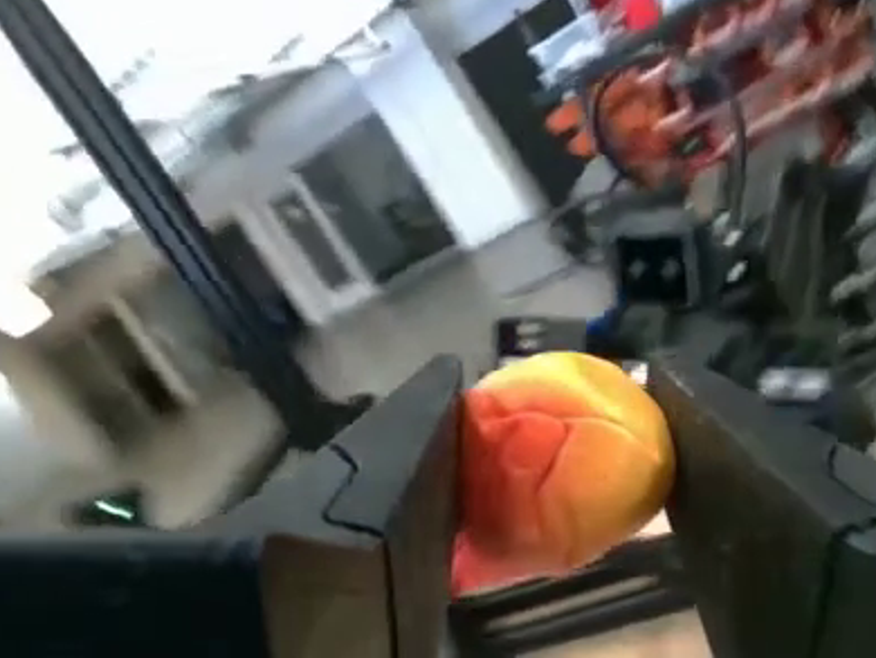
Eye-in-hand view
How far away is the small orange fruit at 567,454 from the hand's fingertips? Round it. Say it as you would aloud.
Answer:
one inch
